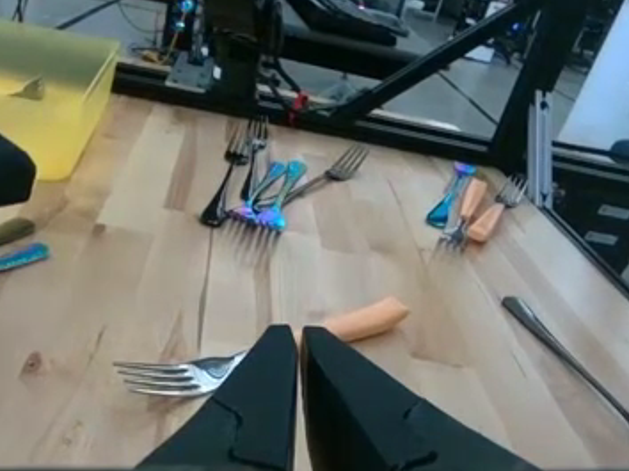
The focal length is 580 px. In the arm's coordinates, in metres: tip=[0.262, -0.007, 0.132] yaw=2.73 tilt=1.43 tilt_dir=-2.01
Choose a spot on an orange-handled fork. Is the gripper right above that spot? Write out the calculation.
Orange-handled fork: pixel (358, 319)
Going straight down, the gripper lands: below the picture
Error right in the picture ≈ 0.088 m
Error up in the picture ≈ 0.216 m
Picture right, in the arm's axes = (cos(yaw), sin(yaw)) = (cos(2.73), sin(2.73)) = (-0.916, 0.400)
Picture up, in the arm's axes = (-sin(yaw), cos(yaw)) = (-0.400, -0.916)
Move = error right × picture right + error up × picture up = 0.088 × (-0.916, 0.400) + 0.216 × (-0.400, -0.916) = (-0.167, -0.163) m
New position = tip + move = (0.262, -0.007) + (-0.167, -0.163) = (0.095, -0.170) m
Distance to move = √((-0.167)² + (-0.163)²) = 0.233 m
Lined up (within 0.02 m)? 0.233 ≥ 0.02, so no
